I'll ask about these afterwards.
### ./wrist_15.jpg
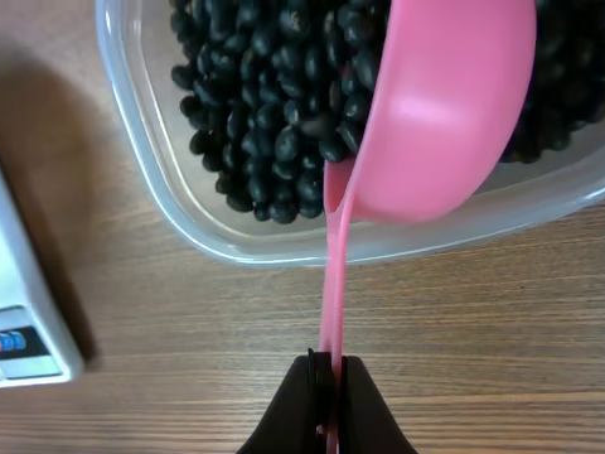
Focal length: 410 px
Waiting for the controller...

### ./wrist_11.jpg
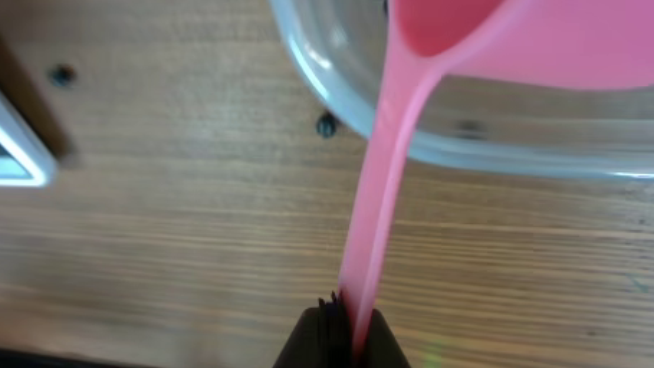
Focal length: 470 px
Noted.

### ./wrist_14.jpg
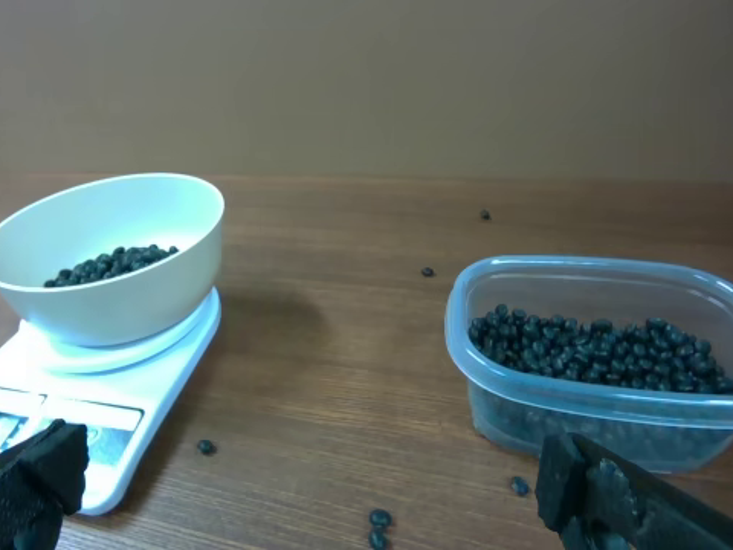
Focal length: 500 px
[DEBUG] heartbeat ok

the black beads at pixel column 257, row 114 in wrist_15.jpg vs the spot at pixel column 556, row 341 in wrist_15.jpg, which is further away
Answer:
The spot at pixel column 556, row 341 in wrist_15.jpg
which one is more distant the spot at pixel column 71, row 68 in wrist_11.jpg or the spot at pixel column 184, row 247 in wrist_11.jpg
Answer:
The spot at pixel column 184, row 247 in wrist_11.jpg
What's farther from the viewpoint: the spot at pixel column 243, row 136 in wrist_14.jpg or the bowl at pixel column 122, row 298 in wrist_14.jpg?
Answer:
The spot at pixel column 243, row 136 in wrist_14.jpg
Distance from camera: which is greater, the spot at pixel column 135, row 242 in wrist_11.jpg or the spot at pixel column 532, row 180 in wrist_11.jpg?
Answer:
The spot at pixel column 135, row 242 in wrist_11.jpg
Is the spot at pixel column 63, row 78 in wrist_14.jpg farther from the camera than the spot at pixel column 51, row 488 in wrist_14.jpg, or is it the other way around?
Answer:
The spot at pixel column 63, row 78 in wrist_14.jpg
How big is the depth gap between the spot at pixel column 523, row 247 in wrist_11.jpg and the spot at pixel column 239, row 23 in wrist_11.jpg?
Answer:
Approximately 1.9 in
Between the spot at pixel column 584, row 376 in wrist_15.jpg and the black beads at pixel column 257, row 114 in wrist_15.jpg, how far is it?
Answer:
Approximately 7.0 in
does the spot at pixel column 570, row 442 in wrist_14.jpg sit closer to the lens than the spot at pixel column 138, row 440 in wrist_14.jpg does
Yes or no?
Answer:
Yes
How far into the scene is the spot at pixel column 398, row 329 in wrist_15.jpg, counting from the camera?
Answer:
Approximately 7.9 in
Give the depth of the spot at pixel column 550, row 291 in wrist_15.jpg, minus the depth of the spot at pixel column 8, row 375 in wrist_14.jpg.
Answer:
-5.8 in
